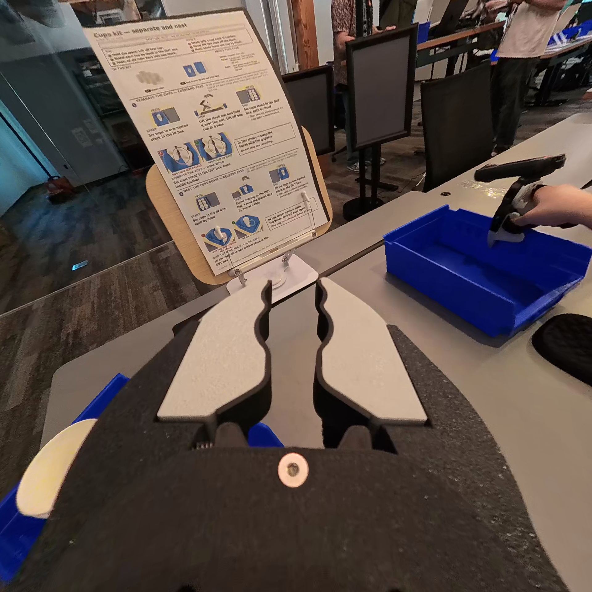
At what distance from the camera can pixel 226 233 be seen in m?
0.489

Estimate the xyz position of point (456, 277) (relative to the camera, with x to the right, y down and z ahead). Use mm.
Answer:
(289, -34, 447)

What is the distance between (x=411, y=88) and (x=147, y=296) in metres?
2.103

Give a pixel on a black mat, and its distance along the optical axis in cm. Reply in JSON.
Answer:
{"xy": [567, 346], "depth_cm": 39.8}

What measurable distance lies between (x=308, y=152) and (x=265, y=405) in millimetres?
565

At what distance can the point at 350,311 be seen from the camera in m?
0.102

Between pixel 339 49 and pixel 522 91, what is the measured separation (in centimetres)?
170.2

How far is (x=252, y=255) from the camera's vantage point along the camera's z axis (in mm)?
514

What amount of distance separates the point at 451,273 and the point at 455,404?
460 mm

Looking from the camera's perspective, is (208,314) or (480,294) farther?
(480,294)

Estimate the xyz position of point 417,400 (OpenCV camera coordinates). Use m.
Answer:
(0.033, 0.028, 0.068)

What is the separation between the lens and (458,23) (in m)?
2.110

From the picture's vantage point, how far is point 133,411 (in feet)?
0.207

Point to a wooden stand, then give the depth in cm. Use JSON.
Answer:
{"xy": [170, 205], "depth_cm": 44.0}

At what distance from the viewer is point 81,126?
179.41 inches

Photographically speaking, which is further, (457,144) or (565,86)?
(565,86)

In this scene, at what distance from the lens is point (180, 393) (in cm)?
6.8

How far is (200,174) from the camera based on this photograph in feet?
1.475

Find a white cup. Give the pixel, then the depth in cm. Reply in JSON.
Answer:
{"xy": [48, 467], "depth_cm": 27.3}

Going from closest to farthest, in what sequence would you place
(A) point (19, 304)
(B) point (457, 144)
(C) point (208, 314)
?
(C) point (208, 314), (B) point (457, 144), (A) point (19, 304)
